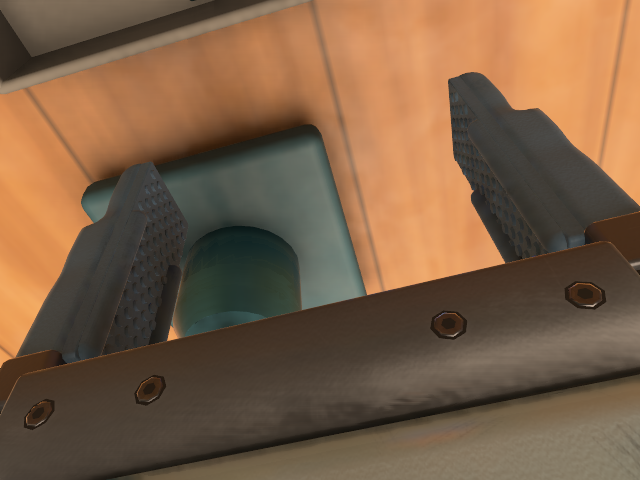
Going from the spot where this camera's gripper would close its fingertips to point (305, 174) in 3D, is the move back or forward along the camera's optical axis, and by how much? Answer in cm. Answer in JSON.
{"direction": "forward", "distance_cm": 4.3}

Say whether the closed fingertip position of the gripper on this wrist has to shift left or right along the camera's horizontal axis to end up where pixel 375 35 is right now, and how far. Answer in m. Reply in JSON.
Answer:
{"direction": "right", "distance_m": 0.027}

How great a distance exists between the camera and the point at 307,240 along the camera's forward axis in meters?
0.22

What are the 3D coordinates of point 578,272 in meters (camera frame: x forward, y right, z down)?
(0.062, 0.035, 0.004)

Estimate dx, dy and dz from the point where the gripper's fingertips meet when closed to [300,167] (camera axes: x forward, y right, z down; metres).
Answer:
(0.041, -0.004, -0.003)

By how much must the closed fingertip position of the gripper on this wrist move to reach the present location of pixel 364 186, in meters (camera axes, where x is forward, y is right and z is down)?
(0.077, 0.027, 0.000)

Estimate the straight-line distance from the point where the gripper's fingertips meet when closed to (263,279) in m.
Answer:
0.06

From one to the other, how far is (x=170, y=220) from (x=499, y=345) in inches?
4.68

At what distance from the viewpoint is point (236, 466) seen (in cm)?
5.4

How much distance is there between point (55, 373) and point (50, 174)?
0.17 metres

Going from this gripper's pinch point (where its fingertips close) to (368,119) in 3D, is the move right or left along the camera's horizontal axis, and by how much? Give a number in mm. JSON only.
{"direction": "right", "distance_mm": 26}

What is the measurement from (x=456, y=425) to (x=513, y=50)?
0.18 metres

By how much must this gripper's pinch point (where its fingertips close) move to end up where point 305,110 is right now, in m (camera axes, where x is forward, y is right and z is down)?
(0.049, -0.002, -0.030)

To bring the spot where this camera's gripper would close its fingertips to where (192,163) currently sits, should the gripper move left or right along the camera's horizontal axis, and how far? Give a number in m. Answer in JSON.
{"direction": "left", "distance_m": 0.049}

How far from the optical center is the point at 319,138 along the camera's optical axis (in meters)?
0.19

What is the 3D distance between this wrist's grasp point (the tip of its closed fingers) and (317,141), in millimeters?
39

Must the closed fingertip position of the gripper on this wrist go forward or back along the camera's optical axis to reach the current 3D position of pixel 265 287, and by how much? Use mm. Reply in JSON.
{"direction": "forward", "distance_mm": 34}

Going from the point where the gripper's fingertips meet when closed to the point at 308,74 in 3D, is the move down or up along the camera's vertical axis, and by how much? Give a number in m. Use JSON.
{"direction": "up", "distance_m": 0.042}

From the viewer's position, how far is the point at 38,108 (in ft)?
0.63

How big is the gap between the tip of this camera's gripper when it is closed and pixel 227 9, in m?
0.05
